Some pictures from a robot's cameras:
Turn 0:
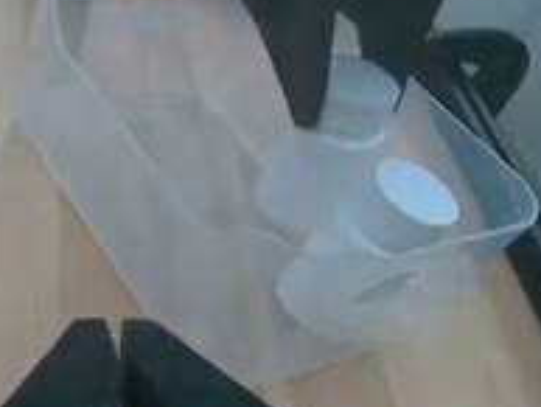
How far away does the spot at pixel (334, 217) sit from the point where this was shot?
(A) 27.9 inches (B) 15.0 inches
B
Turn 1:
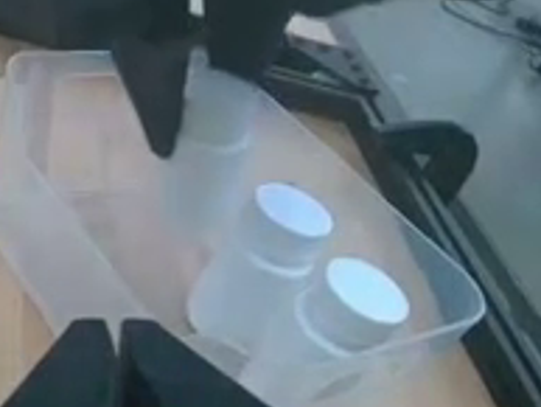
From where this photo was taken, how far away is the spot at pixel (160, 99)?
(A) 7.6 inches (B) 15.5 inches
B
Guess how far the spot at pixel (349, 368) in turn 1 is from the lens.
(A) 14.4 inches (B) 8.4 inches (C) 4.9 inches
A
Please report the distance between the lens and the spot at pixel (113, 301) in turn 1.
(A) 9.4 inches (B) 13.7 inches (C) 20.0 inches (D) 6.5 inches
B
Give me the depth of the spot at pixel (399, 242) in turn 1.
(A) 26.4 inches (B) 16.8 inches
B
